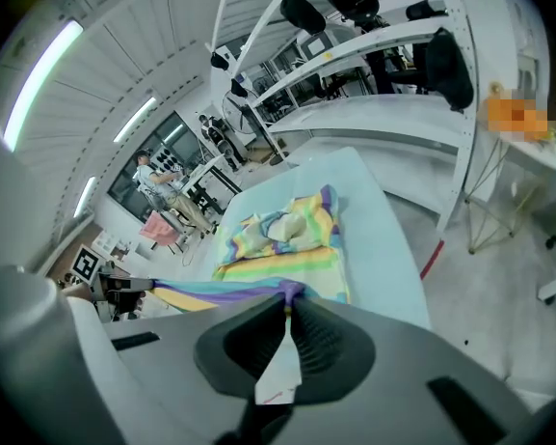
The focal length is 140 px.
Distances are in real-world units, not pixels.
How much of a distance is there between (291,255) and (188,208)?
6.781ft

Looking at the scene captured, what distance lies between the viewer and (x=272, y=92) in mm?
1010

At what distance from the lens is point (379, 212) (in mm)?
271

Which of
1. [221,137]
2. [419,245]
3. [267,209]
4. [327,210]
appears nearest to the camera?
[327,210]

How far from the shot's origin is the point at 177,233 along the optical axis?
2.533 meters

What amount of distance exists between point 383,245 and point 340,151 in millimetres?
414

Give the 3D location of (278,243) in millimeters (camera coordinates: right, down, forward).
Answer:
(0, 51, 349)

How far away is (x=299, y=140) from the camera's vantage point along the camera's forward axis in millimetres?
2628

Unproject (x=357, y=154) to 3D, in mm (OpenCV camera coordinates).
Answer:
(266, -231, 429)

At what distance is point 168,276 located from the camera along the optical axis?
239.0 cm

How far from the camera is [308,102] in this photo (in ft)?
14.060

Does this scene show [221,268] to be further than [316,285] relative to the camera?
Yes

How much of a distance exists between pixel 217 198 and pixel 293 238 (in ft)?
10.711

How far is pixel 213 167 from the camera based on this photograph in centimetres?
186.4

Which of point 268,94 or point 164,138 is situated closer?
point 268,94

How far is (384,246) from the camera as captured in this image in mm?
227

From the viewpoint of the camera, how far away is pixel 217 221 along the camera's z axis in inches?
95.94

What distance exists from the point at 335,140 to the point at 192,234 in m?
3.085

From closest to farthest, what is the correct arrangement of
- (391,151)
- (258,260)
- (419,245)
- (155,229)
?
(258,260) → (419,245) → (391,151) → (155,229)

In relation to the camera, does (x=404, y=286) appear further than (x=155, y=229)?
No

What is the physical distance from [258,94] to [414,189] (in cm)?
539.3

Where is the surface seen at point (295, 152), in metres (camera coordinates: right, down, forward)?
(0.247, -1.038, 2.009)

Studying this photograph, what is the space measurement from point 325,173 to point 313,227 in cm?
23.7
